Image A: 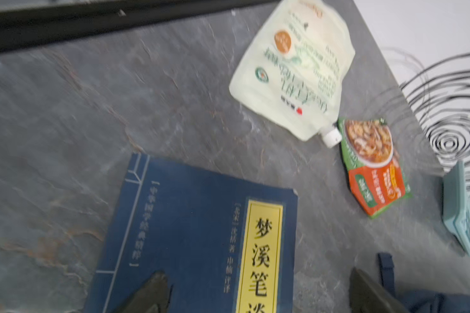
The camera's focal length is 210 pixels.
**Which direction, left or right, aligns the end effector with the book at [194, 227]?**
left

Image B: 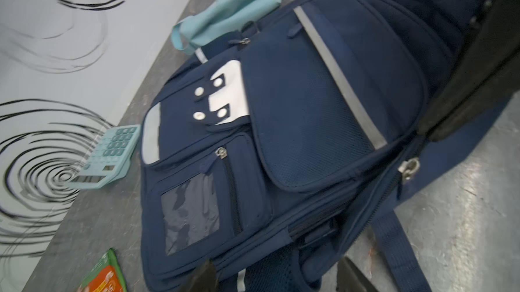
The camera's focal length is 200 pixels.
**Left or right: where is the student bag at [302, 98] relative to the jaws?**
right

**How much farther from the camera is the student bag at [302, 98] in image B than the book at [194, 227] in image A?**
6.6 centimetres

